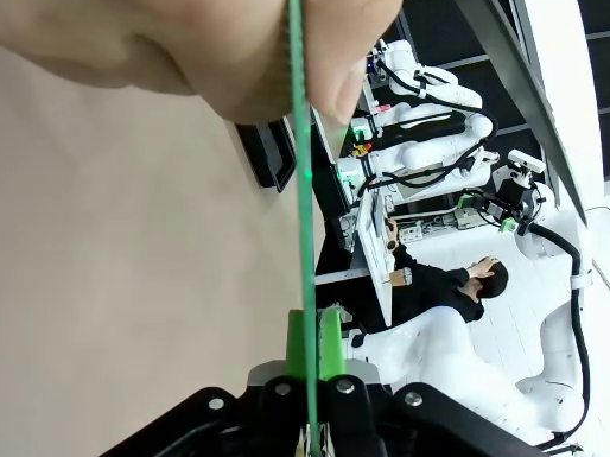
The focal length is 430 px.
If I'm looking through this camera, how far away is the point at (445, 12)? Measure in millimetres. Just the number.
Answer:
3887
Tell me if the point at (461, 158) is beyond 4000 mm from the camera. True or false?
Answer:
false
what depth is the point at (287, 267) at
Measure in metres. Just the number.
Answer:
0.673
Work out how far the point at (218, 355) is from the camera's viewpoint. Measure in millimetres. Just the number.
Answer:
430
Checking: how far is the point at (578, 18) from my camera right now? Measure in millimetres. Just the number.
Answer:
3151
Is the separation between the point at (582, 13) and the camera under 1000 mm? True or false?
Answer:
false
